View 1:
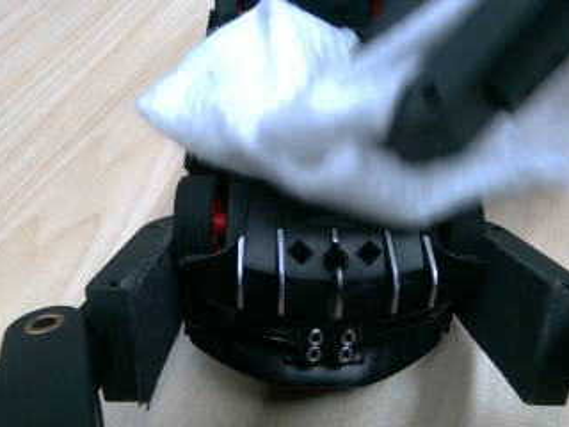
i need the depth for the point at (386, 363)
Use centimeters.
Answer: 7.9 cm.
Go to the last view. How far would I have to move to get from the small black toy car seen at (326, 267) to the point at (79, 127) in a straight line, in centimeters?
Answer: 13.4 cm.
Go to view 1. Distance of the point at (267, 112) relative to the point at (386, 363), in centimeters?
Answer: 5.6 cm.
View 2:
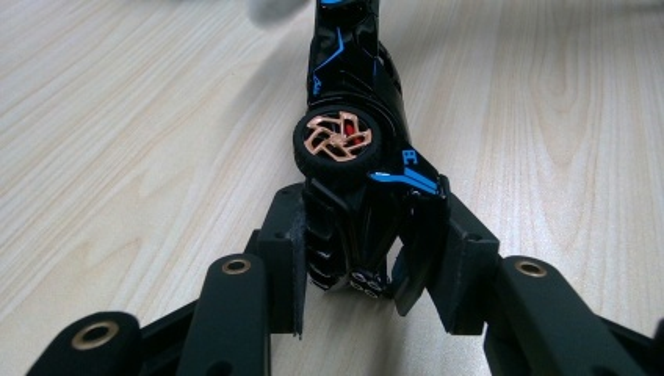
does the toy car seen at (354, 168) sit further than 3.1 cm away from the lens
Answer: Yes.
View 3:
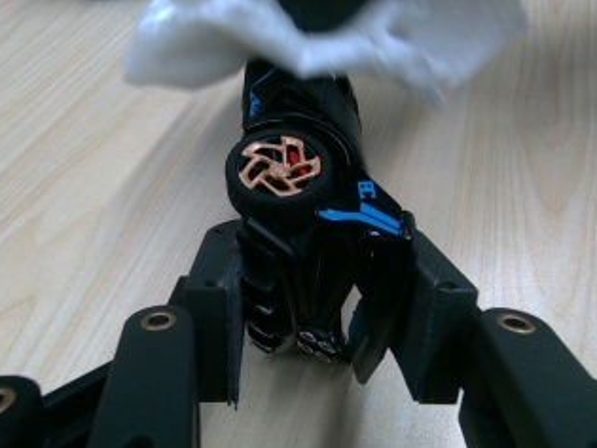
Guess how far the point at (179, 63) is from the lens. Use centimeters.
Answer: 9.3 cm.
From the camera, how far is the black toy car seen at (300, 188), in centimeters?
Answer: 7.1 cm.
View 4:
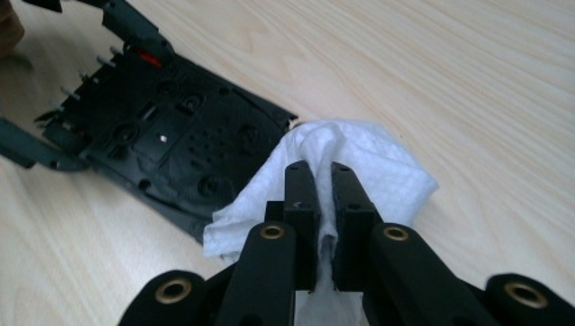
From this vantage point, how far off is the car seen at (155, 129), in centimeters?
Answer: 12.5 cm.
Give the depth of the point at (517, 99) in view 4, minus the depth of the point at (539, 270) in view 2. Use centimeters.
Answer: 10.7 cm.
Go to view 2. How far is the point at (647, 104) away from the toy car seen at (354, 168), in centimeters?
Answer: 19.3 cm.
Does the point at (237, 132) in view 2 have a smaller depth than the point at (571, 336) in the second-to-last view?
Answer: No.
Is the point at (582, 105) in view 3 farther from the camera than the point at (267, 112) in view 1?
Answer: Yes.
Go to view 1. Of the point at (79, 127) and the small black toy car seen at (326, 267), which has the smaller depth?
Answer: The small black toy car seen at (326, 267).
